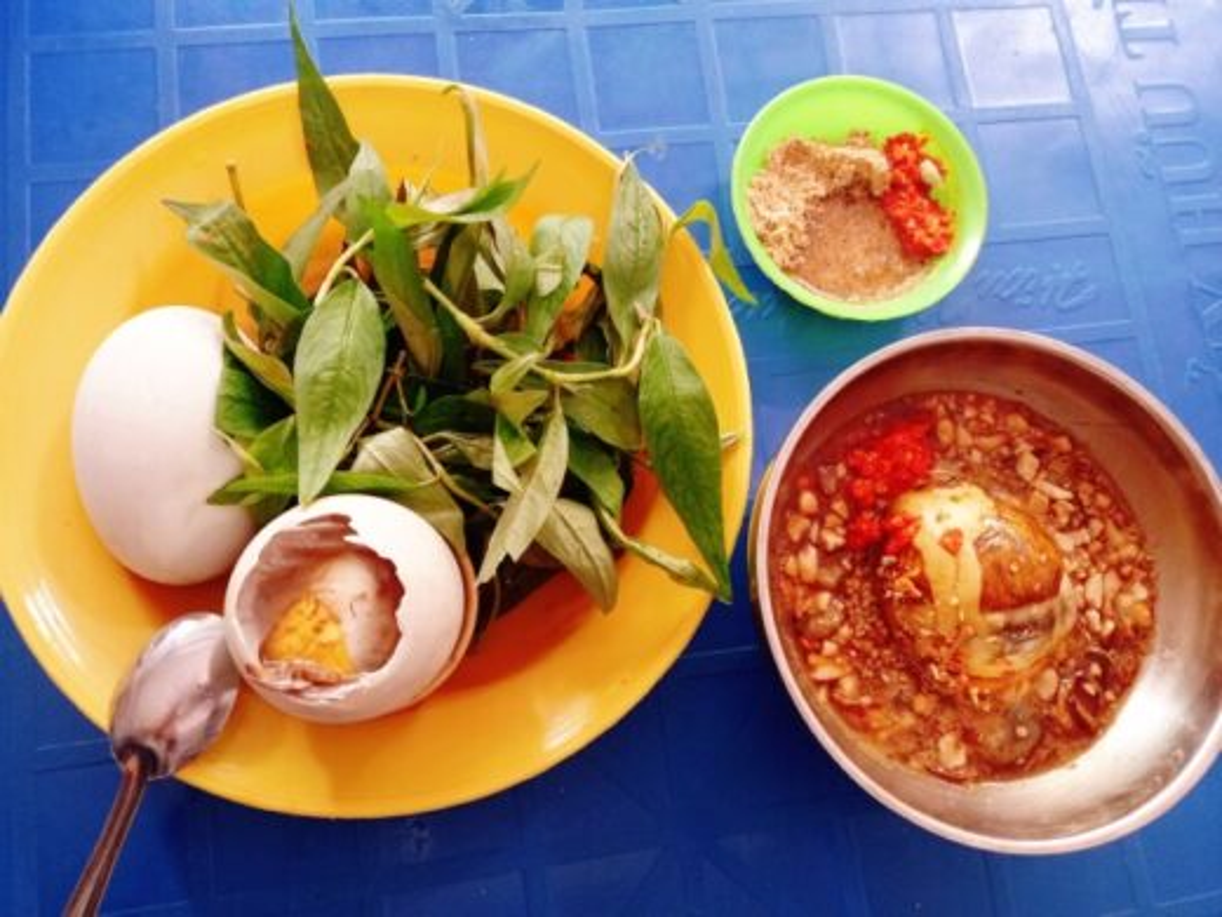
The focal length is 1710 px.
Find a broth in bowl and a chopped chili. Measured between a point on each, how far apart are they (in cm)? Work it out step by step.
Broth in bowl: pixel (959, 584), depth ≈ 42.1 cm
Chopped chili: pixel (887, 483), depth ≈ 44.3 cm
Gap in the image plane ≈ 2.8 cm
Depth gap = 44.3 - 42.1 = 2.2 cm
Distance = √(gap in the image plane² + depth gap²) = √(2.8² + 2.2²) = 3.6 cm
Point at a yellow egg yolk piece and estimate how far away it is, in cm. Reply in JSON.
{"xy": [309, 638], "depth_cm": 37.1}
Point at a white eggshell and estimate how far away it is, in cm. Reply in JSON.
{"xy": [158, 447], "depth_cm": 38.2}
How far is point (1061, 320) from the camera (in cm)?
50.5
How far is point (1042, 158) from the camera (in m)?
0.52
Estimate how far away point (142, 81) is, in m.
0.49
